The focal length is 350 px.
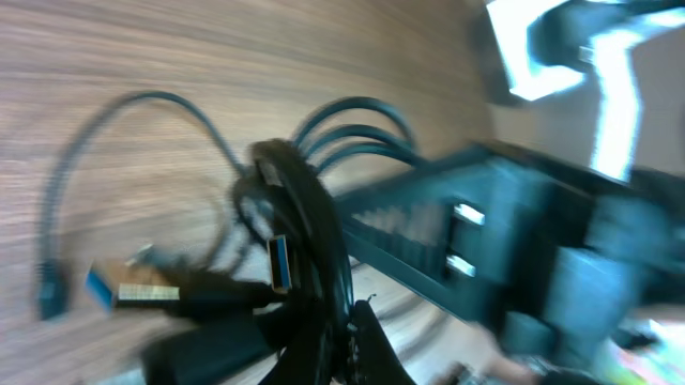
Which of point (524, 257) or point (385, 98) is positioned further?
point (385, 98)

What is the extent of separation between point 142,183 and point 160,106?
0.221 ft

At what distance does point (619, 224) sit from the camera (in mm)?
100

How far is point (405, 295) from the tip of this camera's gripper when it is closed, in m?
0.434

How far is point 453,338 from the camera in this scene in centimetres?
59.1

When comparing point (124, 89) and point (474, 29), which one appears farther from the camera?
point (474, 29)

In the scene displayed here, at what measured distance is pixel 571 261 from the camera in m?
0.108

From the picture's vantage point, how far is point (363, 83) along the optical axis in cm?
49.7

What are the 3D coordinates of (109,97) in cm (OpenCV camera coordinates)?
(-17.8, -7.3, 26.2)

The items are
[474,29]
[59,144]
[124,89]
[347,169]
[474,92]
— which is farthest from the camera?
[474,29]

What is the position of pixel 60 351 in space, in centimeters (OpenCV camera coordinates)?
(-18.3, 10.2, 22.3)

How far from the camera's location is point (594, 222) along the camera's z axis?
103 millimetres

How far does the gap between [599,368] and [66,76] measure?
1.110 ft

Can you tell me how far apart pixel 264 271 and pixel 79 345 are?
15.1cm

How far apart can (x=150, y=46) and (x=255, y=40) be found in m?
0.112

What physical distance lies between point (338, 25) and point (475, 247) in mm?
431

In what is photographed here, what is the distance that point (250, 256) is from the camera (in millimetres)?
332

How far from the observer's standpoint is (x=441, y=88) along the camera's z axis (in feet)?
2.226

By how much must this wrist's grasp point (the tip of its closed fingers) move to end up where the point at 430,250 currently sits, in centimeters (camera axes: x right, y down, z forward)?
(3.5, -1.2, 3.9)

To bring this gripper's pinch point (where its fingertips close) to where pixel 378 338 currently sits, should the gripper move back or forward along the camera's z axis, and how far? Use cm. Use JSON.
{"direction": "back", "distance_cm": 2.5}

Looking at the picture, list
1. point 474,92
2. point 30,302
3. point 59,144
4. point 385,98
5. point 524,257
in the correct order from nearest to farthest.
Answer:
point 524,257 → point 30,302 → point 59,144 → point 385,98 → point 474,92

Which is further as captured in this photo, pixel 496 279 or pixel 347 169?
pixel 347 169

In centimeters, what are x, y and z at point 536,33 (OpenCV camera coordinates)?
(6.4, -5.3, 11.4)

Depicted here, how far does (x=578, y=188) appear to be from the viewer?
0.110 m

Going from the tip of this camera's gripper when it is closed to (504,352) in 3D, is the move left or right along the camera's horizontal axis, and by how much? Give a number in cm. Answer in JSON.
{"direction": "right", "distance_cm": 5.8}

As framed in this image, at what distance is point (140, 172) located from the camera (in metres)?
0.271

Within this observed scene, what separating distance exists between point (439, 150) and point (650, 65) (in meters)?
0.451
